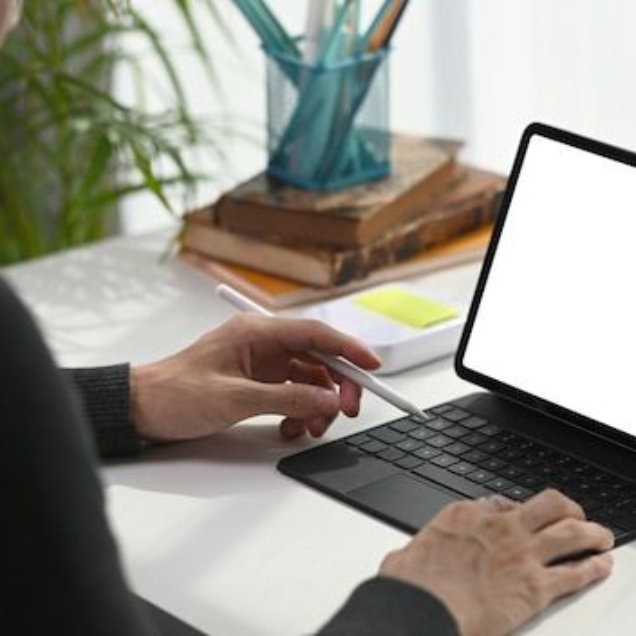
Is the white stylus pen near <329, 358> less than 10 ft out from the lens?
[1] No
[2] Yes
[2] Yes
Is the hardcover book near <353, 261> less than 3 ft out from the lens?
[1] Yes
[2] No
[2] No
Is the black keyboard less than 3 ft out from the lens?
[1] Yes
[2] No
[2] No
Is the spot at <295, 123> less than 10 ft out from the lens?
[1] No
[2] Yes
[2] Yes
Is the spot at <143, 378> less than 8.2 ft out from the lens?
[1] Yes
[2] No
[1] Yes
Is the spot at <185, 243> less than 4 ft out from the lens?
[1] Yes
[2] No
[2] No
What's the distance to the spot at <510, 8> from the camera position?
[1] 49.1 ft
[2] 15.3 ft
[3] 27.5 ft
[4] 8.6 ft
[4] 8.6 ft
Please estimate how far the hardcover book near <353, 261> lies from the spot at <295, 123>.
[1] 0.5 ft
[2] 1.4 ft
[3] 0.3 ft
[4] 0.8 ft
[1] 0.5 ft
